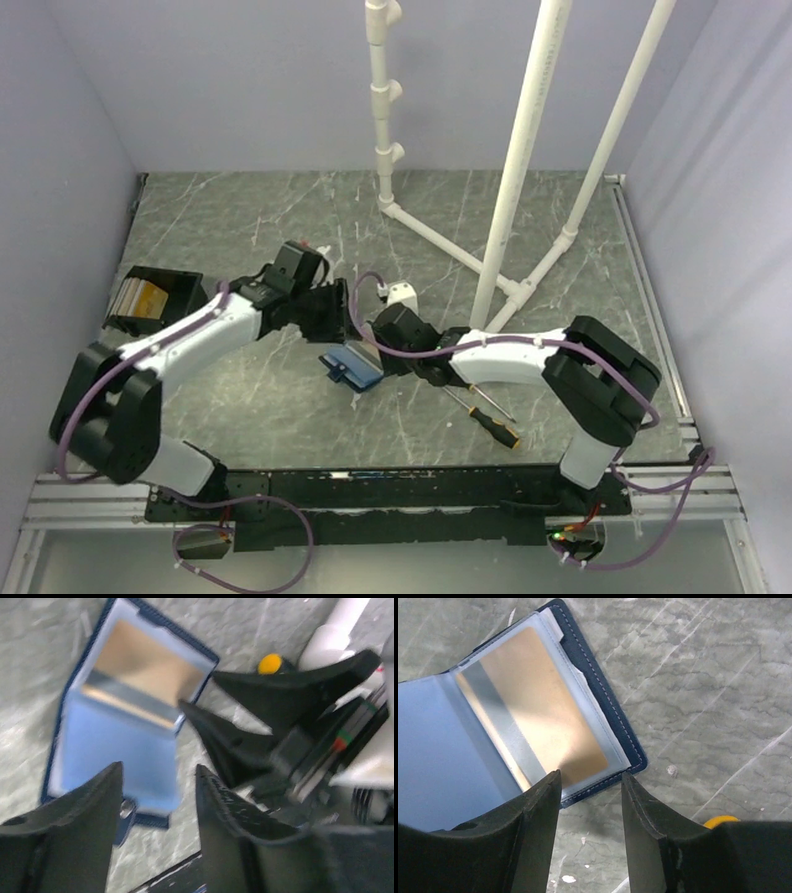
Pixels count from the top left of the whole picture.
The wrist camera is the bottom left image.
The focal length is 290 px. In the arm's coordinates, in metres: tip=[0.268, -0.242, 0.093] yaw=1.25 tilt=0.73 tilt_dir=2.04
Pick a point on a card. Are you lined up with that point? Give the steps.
Card: at (152, 662)
Where the gripper would land if lowered vertically: (110, 727)
Gap right in the picture: about 0.039 m
Gap up in the picture: about 0.040 m
Picture right, in the arm's axes = (cos(yaw), sin(yaw)) = (cos(1.25), sin(1.25)) = (0.315, 0.949)
Picture up, in the arm's axes = (-sin(yaw), cos(yaw)) = (-0.949, 0.315)
Move = gap right * picture right + gap up * picture up = 0.039 * (0.315, 0.949) + 0.040 * (-0.949, 0.315) = (-0.026, 0.050) m
Goal = tip + move = (0.268, -0.242) + (-0.026, 0.050) = (0.242, -0.192) m
Length of the move = sqrt((-0.026)^2 + 0.050^2) = 0.056 m
Lined up (within 0.02 m)? 0.056 >= 0.02, so no
